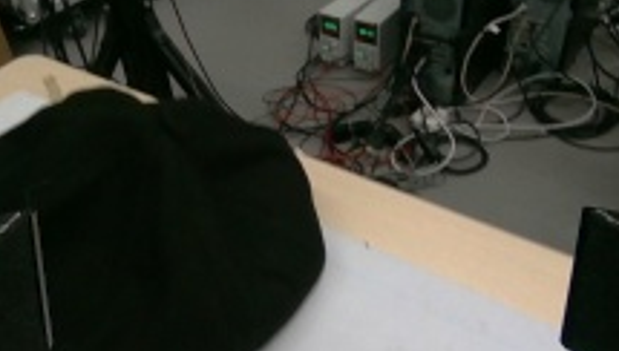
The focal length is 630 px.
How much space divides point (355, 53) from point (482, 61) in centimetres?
33.6

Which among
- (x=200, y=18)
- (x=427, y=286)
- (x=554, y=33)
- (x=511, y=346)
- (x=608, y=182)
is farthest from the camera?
(x=200, y=18)

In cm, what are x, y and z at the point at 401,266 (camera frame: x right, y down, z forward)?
(5.6, 5.7, 39.5)

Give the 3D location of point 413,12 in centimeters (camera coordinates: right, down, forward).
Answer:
(24.0, -38.4, 154.1)

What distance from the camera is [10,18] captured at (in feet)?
6.449

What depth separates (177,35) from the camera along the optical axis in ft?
6.682

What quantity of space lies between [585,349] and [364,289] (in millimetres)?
288

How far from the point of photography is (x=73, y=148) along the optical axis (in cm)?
32.1

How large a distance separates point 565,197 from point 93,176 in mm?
1262

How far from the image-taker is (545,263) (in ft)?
1.318

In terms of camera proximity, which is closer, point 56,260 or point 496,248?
point 56,260

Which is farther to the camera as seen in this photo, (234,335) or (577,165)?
(577,165)

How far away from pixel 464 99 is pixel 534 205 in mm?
369

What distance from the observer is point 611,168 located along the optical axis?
4.778 ft

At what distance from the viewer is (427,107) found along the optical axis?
61.47 inches

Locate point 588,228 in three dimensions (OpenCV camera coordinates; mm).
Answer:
(41, 8, 96)

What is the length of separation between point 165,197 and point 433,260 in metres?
0.179

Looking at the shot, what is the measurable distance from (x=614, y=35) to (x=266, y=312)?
173.8 centimetres

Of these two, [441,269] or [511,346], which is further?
[441,269]

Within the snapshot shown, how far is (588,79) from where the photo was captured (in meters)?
1.685

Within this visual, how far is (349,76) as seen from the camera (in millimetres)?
1783

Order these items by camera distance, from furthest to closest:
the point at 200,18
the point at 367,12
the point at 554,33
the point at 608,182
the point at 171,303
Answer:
1. the point at 200,18
2. the point at 367,12
3. the point at 554,33
4. the point at 608,182
5. the point at 171,303

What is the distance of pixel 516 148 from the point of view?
1522mm
